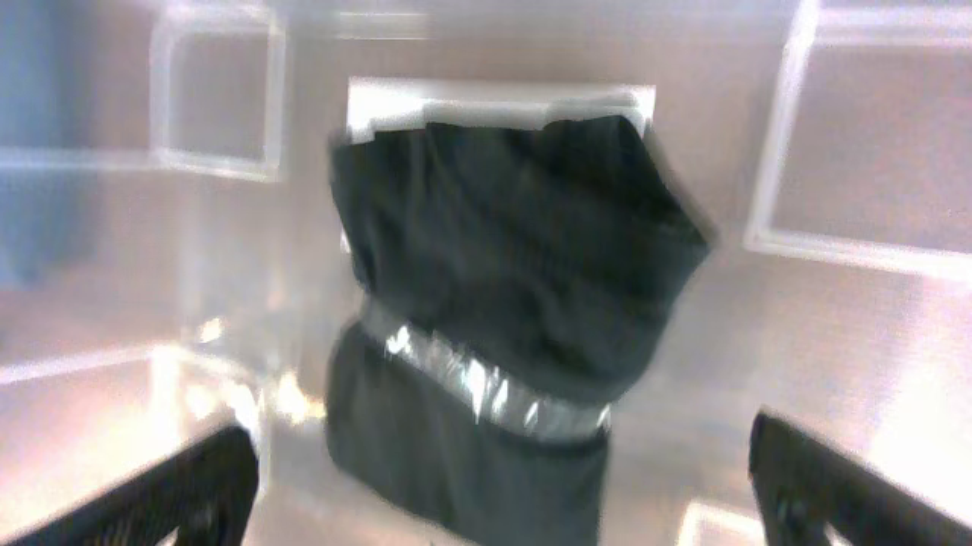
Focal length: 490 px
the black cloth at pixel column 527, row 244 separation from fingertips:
76 millimetres.
